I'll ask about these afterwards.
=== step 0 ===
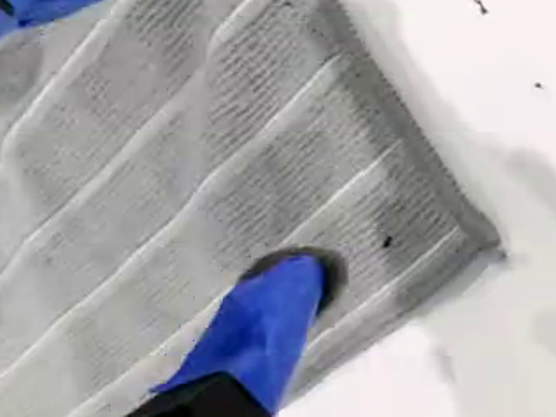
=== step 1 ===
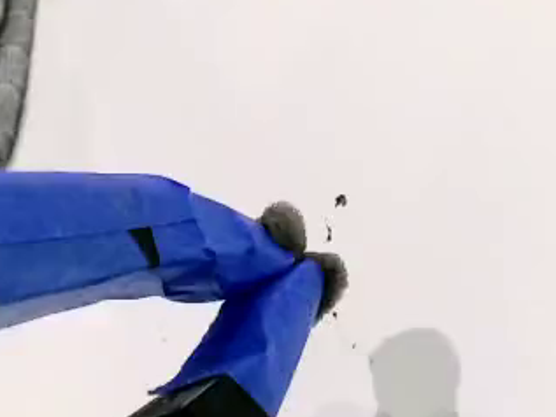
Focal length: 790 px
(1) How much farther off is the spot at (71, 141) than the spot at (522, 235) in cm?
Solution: 16.8
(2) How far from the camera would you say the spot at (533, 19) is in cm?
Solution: 16.9
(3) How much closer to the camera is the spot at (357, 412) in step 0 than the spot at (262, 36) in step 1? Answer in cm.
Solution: 3.7
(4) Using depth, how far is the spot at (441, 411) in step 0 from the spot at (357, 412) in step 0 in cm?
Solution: 2.5
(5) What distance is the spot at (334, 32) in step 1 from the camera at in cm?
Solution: 22.2
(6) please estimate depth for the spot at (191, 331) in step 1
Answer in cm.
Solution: 21.5
